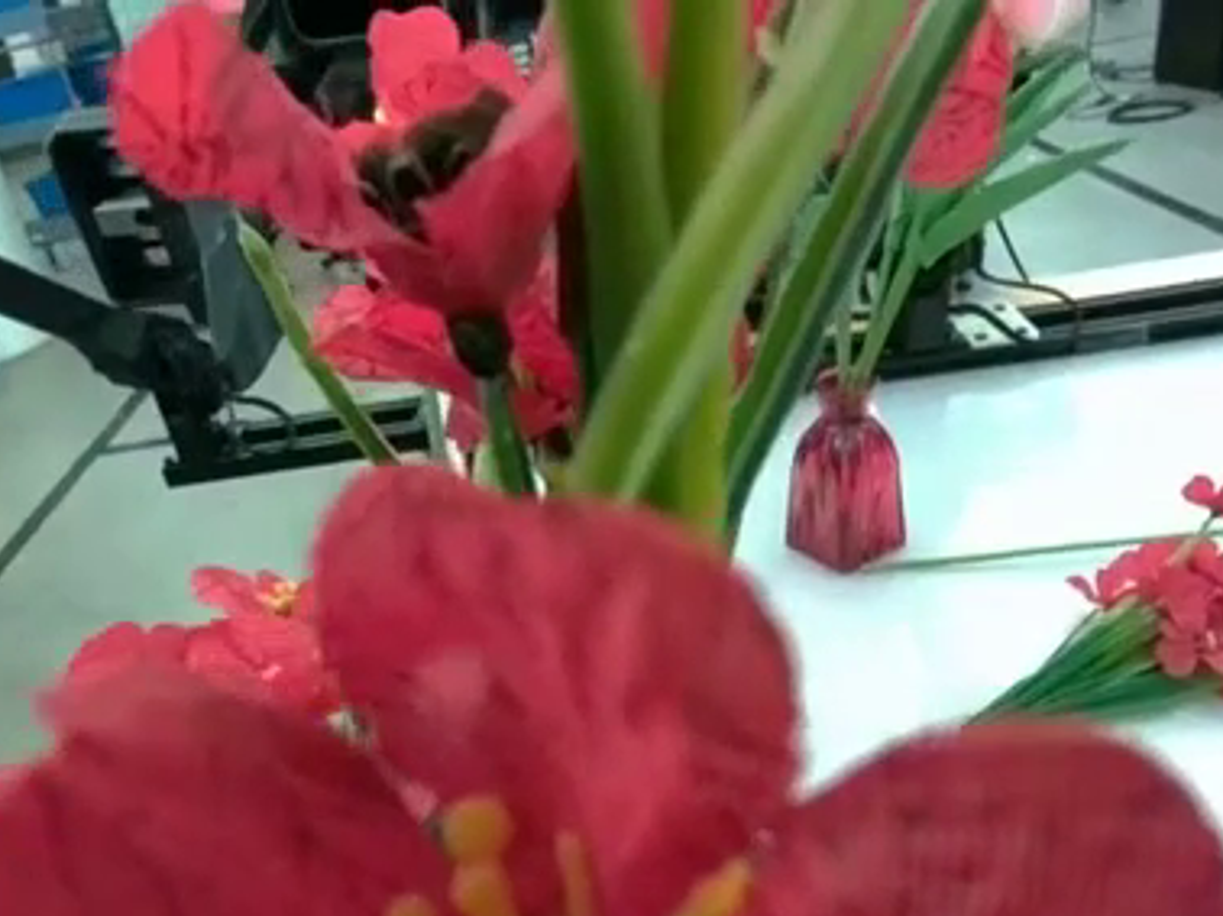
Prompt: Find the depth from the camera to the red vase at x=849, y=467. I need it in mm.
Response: 602 mm

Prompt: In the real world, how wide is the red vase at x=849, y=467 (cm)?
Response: 5.8 cm

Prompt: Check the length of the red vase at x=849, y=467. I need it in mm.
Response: 106 mm

